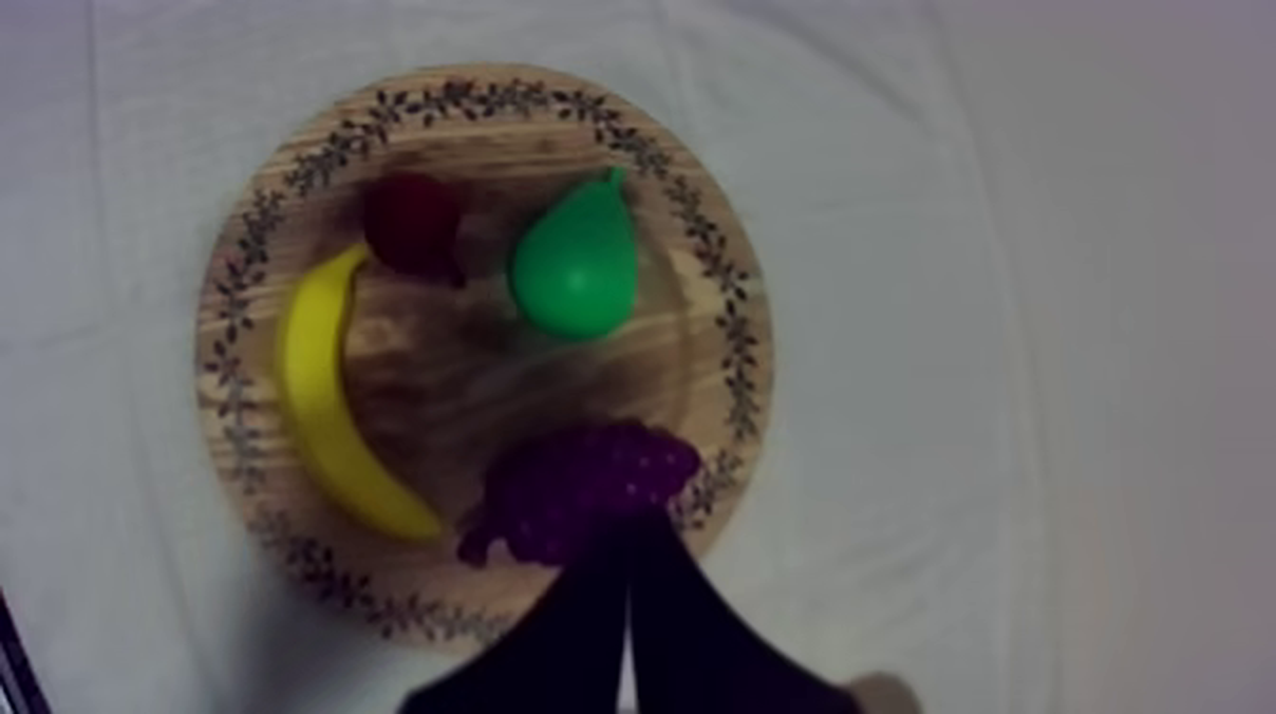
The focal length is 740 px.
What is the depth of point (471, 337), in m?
0.367
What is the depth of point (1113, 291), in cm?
49.5
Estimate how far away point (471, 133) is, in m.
0.364
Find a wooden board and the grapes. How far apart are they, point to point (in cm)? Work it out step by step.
Wooden board: pixel (477, 371), depth ≈ 36.8 cm
Grapes: pixel (568, 492), depth ≈ 33.4 cm
Offset across the image ≈ 7.5 cm
Depth offset = 36.8 - 33.4 = 3.4 cm
Total distance = √(offset across the image² + depth offset²) = √(7.5² + 3.4²) = 8.2 cm
